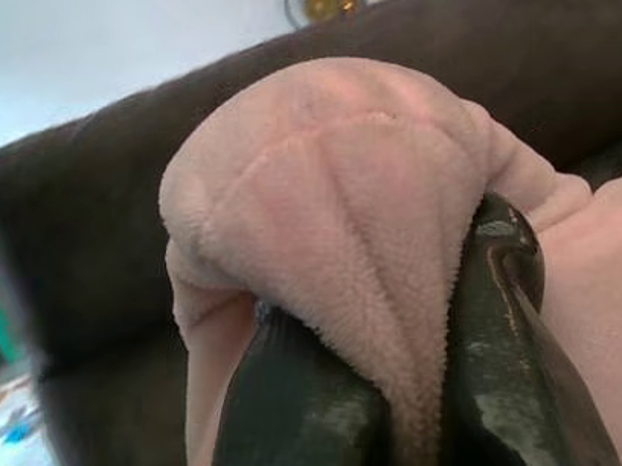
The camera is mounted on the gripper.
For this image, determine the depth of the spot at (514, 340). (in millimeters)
57

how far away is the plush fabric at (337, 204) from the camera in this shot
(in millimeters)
61

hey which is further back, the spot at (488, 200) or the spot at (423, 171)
spot at (488, 200)

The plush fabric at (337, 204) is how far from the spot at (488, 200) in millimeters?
38

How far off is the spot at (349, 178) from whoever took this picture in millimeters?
63

